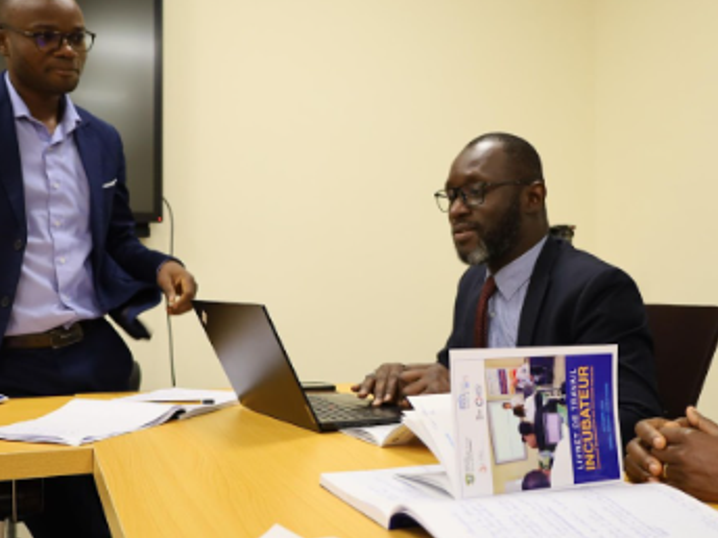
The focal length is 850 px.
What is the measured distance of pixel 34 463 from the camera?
138 cm

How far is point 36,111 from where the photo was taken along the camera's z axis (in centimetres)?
217

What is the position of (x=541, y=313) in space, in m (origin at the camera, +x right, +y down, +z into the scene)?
(0.40, 0.10, 1.82)

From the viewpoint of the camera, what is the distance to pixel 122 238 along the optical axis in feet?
7.60

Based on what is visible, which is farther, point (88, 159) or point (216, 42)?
point (216, 42)

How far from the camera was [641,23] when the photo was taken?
372cm

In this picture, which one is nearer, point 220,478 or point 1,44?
point 220,478

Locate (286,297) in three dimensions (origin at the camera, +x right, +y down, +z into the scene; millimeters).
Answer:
(-288, 114, 3452)

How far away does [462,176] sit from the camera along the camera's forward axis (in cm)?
205

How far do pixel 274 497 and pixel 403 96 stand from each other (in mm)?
2788

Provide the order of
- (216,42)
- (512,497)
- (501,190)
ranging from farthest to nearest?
(216,42) > (501,190) > (512,497)

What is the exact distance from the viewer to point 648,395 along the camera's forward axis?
1615 millimetres

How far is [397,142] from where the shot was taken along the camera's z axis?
3.64 meters

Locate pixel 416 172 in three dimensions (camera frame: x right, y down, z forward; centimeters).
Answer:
(25, -42, 367)

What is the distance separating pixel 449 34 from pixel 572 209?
3.32 ft

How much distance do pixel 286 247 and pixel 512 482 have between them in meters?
2.51

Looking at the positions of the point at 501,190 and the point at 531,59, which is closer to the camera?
the point at 501,190

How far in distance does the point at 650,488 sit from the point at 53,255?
62.2 inches

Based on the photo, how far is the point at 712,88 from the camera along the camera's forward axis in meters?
3.33

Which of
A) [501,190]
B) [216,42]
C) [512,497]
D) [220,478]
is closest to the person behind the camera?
[512,497]

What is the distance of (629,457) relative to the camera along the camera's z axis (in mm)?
1170

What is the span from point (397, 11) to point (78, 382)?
7.40 feet

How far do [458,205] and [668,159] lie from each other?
6.19 ft
